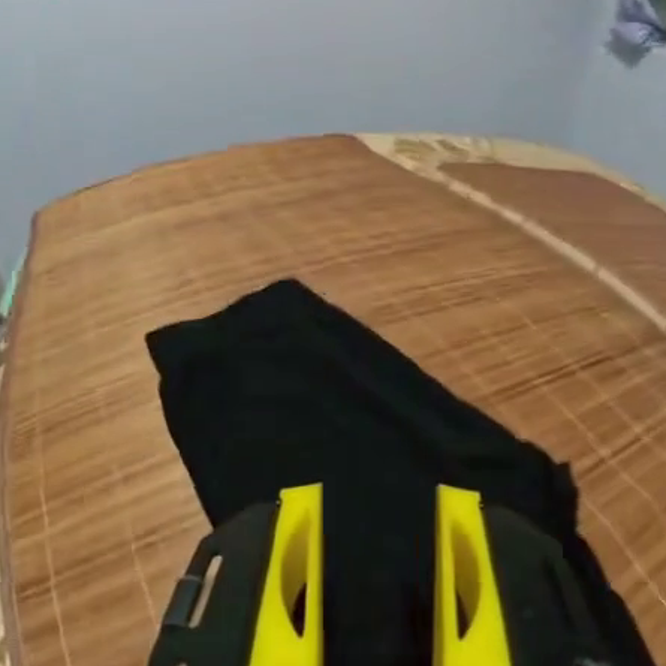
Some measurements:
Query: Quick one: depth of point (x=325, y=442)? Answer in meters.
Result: 0.303
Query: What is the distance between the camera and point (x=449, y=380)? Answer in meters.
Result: 0.374
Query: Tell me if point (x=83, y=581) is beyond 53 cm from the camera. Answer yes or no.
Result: no
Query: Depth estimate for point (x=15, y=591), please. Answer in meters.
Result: 0.214
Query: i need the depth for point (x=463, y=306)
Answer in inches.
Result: 18.6
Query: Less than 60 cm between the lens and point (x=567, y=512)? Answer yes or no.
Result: yes
